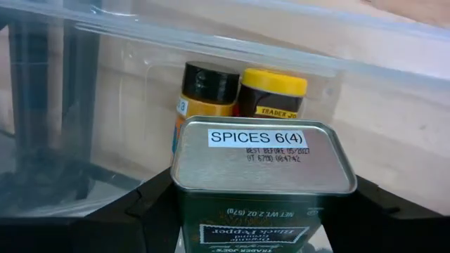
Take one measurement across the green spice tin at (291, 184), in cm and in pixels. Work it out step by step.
True size ~ 5.7 cm
Edge pixels: (176, 184), (356, 184)
Apparent size = 356 - 176 = 180 px
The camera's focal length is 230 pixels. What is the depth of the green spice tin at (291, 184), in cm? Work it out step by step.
Distance = focal length * true size / apparent size = 230 * 5.7 / 180 = 7.3 cm
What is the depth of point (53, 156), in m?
0.271
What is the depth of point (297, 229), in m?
0.085
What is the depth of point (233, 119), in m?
0.087
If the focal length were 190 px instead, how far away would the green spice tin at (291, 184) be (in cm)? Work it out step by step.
Distance = focal length * true size / apparent size = 190 * 5.7 / 180 = 6.0 cm
